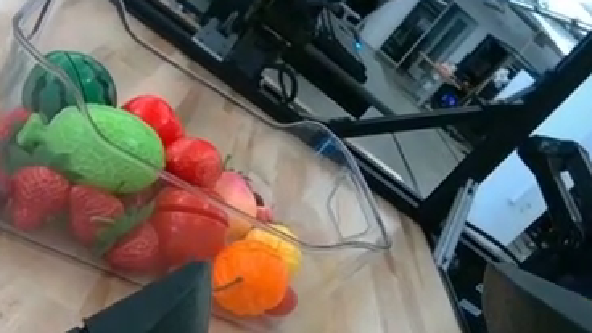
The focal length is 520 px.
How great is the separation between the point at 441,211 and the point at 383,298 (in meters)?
0.377

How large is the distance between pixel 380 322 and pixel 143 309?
332 mm

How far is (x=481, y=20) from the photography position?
390.4cm

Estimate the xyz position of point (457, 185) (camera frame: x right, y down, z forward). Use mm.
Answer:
(234, 29, 751)

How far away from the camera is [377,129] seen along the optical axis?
73.3 centimetres

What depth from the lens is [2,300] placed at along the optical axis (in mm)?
212

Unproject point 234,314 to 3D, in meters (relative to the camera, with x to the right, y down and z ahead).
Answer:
(-0.035, 0.085, 0.295)

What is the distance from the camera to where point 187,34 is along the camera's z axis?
65.5cm

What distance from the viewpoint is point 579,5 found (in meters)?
3.787

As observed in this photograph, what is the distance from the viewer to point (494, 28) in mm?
3891

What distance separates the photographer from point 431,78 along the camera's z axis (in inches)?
152.54

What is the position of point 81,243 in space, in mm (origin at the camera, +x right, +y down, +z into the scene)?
(-106, 38, 257)

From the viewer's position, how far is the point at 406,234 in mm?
556

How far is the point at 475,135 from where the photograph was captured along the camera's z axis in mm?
740
